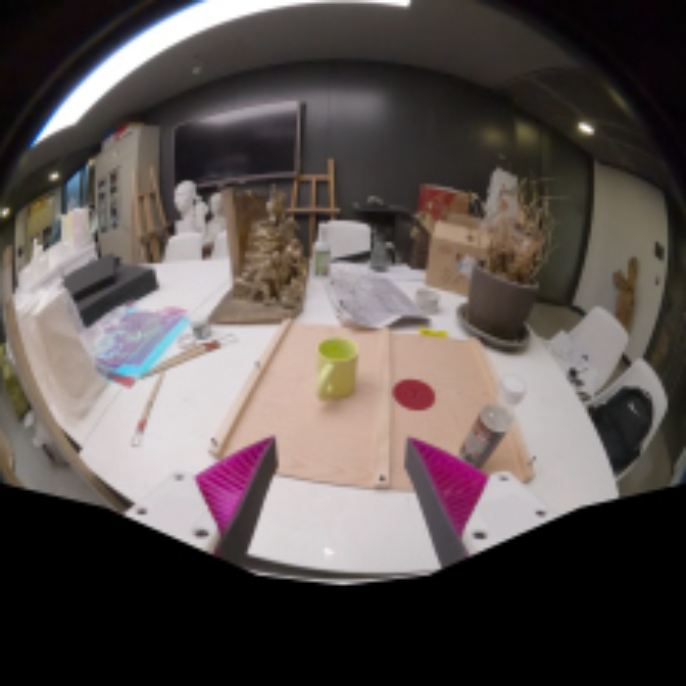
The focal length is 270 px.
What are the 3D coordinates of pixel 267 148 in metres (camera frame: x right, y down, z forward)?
(-0.722, -1.815, 1.946)

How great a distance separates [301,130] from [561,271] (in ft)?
11.70

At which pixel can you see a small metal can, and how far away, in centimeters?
(485, 439), 32.7 centimeters

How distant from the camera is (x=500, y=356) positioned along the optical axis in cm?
66.6

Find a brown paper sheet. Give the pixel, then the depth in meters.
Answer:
[323,414], 0.484 meters

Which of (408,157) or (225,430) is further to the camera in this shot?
(408,157)

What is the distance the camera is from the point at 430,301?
31.84 inches

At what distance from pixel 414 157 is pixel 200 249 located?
2084mm

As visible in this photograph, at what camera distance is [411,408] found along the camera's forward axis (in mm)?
503

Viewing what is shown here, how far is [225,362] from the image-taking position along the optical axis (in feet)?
1.95

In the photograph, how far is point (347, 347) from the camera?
0.53m

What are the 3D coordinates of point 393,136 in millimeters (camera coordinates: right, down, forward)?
(460, -1934, 1928)

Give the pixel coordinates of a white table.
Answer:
(583, 491)

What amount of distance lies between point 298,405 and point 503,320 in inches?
23.65

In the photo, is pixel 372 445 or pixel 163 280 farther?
pixel 163 280

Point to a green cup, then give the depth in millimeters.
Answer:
(338,369), 478 millimeters

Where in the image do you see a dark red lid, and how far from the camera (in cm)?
[414, 393], 53.9 cm

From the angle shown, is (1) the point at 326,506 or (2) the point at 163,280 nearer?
(1) the point at 326,506

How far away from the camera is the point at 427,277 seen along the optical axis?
1.05 meters

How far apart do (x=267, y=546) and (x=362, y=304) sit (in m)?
0.73

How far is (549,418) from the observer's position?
0.47 metres

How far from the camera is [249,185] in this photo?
87.10 inches
